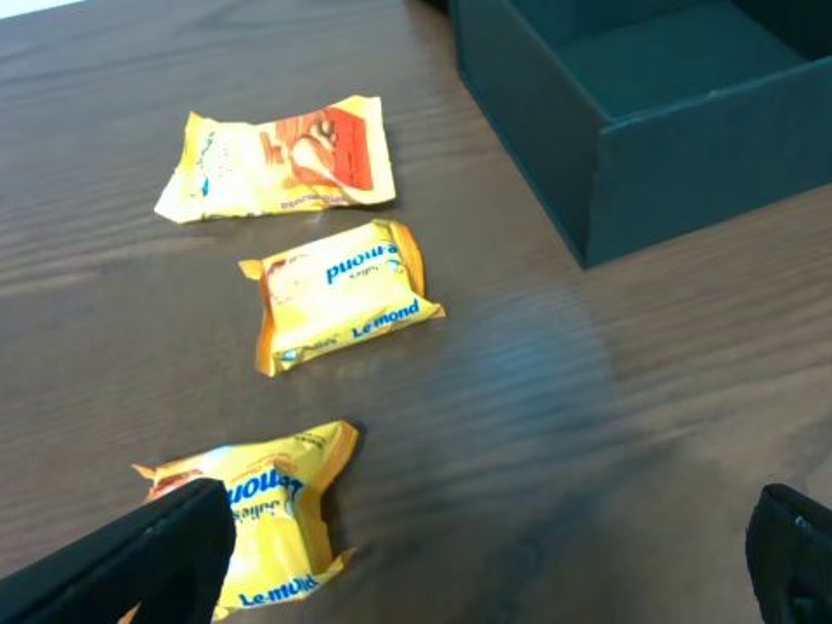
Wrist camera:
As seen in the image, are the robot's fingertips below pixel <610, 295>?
Yes.

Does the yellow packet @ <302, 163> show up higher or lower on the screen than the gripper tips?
The yellow packet @ <302, 163> is higher in the camera image.

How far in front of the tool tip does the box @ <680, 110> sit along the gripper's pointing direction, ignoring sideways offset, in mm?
Approximately 144 mm.

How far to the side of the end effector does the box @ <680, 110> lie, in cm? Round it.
Should be 7 cm right.

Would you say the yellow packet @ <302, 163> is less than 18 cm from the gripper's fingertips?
no

